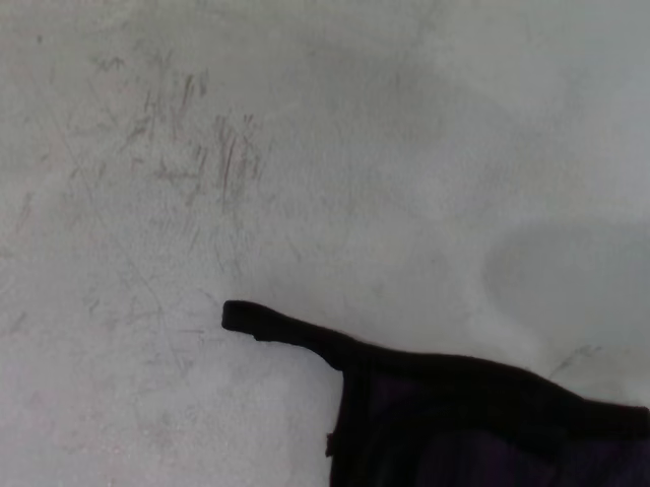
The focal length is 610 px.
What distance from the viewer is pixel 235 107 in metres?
0.204

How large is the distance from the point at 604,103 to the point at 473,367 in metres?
0.098

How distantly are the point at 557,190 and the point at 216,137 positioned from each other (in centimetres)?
11.1

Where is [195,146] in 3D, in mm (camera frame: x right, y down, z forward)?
(-44, -32, 201)

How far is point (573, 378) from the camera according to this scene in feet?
0.608

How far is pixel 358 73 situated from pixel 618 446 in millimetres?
139

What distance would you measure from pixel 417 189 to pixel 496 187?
0.082 ft

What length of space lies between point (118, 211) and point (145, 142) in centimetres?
2.4

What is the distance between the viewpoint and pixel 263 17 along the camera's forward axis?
21.1 centimetres

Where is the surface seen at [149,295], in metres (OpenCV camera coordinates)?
(-0.056, 0.016, 0.191)

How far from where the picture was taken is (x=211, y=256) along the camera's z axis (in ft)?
0.635

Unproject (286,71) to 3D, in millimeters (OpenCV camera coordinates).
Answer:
(-15, -58, 207)

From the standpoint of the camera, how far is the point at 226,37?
209 mm

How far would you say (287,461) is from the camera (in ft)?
0.593

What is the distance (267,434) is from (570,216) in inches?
4.55

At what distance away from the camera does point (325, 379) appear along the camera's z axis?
0.185m

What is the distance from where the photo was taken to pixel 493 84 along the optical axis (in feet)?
0.676

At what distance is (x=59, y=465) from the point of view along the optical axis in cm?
18.1
